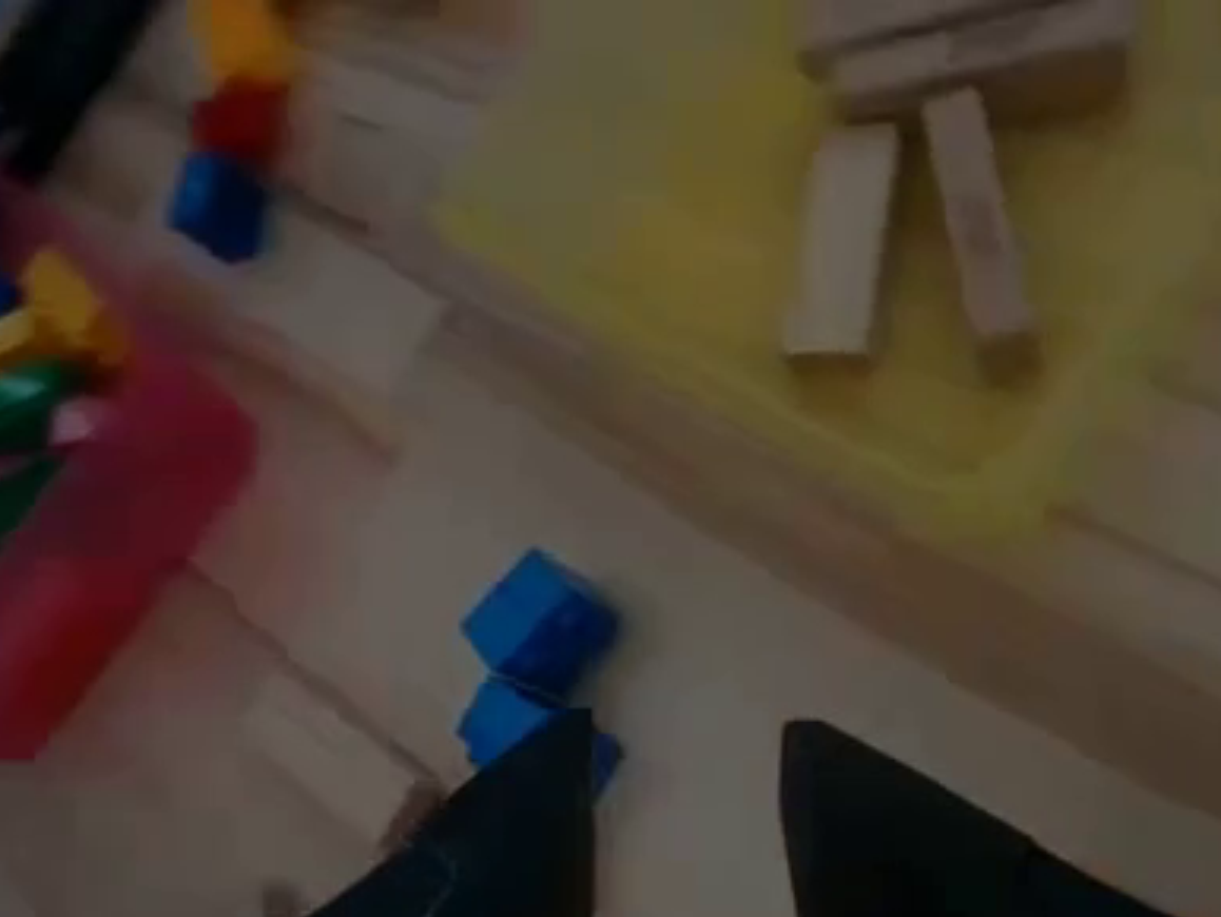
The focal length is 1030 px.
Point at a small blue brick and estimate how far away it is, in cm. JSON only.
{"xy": [539, 627], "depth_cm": 27.6}
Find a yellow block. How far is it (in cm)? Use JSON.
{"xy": [251, 49], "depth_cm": 44.5}
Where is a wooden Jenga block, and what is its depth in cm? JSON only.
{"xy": [953, 112], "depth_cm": 27.2}
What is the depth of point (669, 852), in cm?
27.3
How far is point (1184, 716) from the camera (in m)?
0.23
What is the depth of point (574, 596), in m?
0.28
